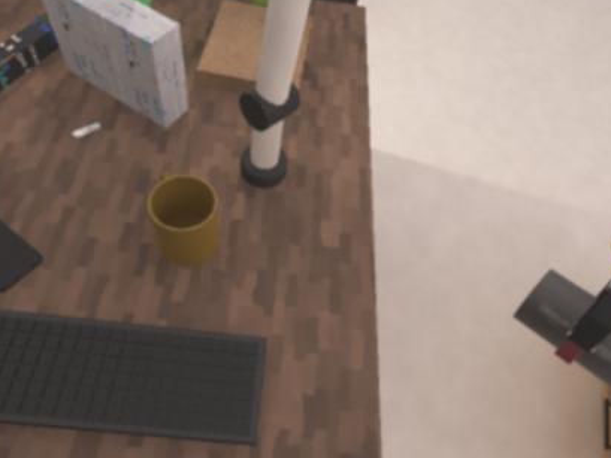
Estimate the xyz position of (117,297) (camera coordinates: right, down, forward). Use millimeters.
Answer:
(-258, 93, 625)

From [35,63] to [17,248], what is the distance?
384 millimetres

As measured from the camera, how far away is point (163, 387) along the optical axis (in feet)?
1.835

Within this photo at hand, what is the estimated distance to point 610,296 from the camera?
36.6 centimetres

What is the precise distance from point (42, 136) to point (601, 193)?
185.3 cm

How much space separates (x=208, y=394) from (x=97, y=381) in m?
0.134

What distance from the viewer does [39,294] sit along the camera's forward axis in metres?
0.612

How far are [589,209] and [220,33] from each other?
1.498 m

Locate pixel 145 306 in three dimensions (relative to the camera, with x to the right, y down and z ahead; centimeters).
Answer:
(-21.9, 10.5, 62.4)

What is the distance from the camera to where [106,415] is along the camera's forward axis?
535 millimetres

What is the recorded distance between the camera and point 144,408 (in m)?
0.545

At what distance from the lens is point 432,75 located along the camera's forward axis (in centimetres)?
198.4

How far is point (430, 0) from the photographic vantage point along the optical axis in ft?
7.466

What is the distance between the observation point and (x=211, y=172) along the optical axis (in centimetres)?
75.2

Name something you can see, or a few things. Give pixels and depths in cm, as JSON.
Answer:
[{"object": "mug", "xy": [571, 305], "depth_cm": 46.9}, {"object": "box", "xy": [117, 44], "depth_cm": 68.4}]
